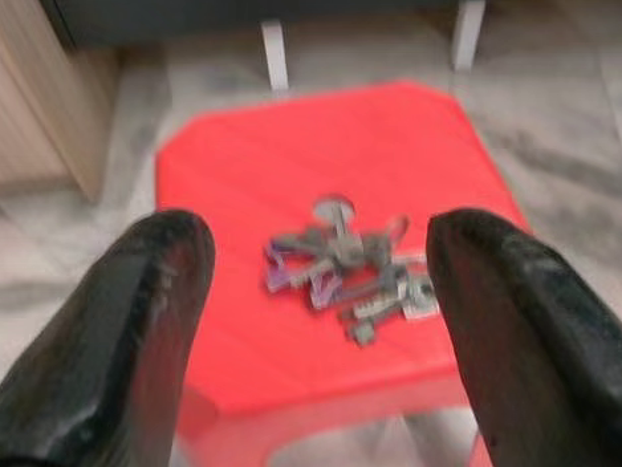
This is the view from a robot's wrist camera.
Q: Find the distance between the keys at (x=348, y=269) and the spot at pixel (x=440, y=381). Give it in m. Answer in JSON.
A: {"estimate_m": 0.09}
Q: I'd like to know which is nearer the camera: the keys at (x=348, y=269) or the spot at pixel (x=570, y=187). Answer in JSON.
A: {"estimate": "keys at (x=348, y=269)"}
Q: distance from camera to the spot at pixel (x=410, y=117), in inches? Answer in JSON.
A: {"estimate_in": 18}
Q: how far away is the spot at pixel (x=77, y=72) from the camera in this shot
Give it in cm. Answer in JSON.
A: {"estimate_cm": 96}
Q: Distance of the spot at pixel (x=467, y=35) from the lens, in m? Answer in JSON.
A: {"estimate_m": 1.11}
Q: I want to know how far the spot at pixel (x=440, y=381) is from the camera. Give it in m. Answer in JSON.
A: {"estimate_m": 0.33}
